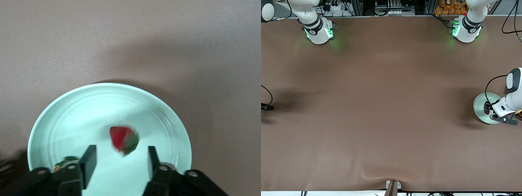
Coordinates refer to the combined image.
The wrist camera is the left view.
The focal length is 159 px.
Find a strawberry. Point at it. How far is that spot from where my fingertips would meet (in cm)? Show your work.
Where the fingertips would meet: at (121, 159), depth: about 16.4 cm
Strawberry: at (123, 140), depth: about 17.5 cm
Ahead = object depth - fingertip depth = 17.5 - 16.4 = 1.1 cm
Right of the fingertips: about 0.1 cm
Down from the fingertips: about -1.8 cm
Straight-line distance = sqrt(ahead^2 + right^2 + down^2) = sqrt(1.1^2 + 0.1^2 + (-1.8)^2) = 2.1 cm
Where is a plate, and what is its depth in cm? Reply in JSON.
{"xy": [53, 123], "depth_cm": 19.2}
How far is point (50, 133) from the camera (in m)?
0.197
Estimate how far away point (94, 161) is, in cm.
15.4
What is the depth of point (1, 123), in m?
0.205
